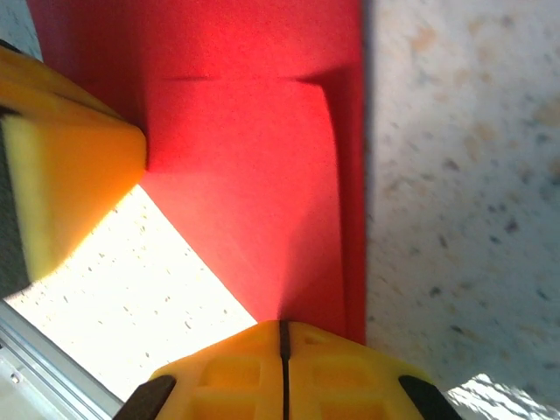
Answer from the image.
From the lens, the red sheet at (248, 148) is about 2.9in away.
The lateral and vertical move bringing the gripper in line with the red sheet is 0.3in to the left and 2.1in up.
